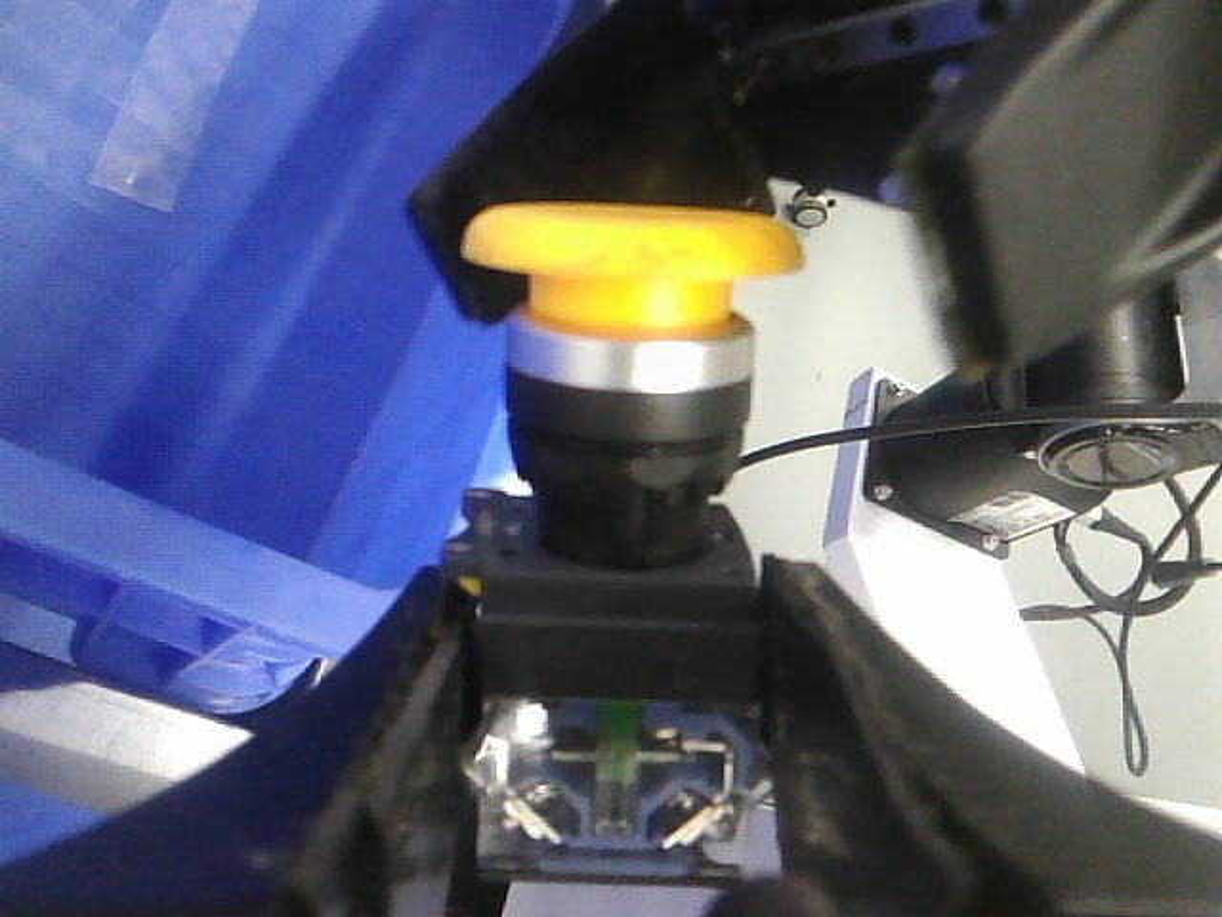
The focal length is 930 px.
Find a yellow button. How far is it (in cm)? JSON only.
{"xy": [617, 268], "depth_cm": 9.5}
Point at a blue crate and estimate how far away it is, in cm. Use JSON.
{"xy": [252, 392], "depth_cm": 37.0}
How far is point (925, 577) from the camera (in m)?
0.484
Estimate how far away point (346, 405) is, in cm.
39.0
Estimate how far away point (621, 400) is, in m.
0.100
